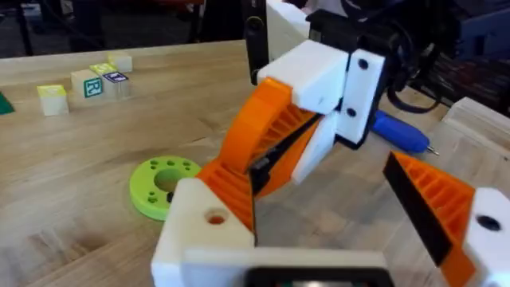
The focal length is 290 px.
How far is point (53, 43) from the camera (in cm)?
226.9
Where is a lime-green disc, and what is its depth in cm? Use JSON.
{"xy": [156, 175], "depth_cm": 35.1}
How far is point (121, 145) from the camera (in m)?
0.397
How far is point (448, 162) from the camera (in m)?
0.592
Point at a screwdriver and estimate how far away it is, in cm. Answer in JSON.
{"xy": [397, 131], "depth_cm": 57.1}
